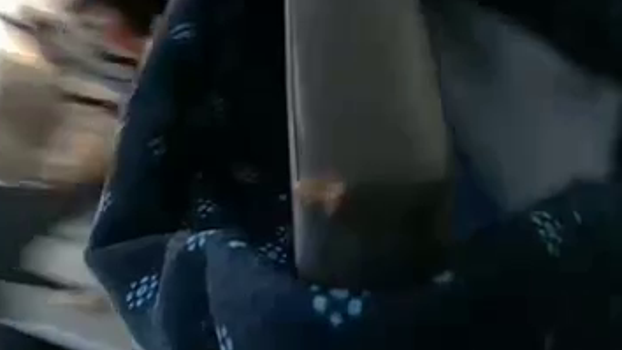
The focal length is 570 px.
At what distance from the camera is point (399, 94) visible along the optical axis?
7.2 centimetres

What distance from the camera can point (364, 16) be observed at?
7.8 cm

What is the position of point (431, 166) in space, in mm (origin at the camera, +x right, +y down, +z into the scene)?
(14, -1, 68)

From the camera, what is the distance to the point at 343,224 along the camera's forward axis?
67 mm

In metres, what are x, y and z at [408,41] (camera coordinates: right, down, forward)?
(0.012, -0.017, 0.076)

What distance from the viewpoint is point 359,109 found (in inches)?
2.82

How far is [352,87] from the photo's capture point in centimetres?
7.3

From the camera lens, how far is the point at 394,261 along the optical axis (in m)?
0.065

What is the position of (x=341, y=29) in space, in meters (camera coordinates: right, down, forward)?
(0.004, -0.019, 0.077)

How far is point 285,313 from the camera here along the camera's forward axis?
65 mm

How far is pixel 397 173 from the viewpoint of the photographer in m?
0.067

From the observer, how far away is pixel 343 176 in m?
0.068
